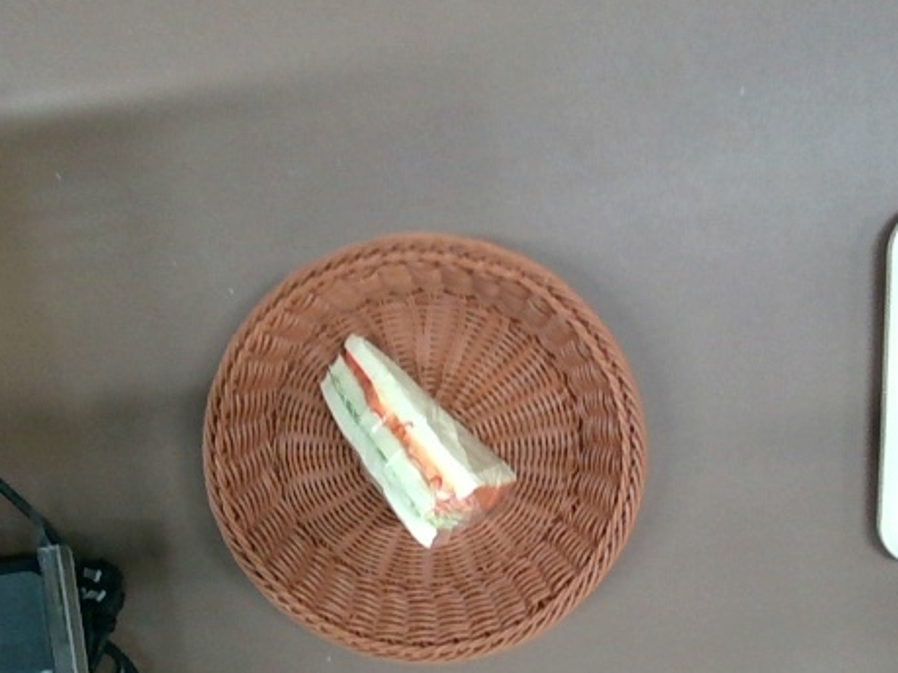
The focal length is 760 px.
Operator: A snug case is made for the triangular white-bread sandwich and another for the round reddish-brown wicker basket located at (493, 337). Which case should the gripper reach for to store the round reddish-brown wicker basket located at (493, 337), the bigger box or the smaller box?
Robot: the bigger box
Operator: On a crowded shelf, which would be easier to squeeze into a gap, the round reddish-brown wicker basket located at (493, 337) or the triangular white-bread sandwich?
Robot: the triangular white-bread sandwich
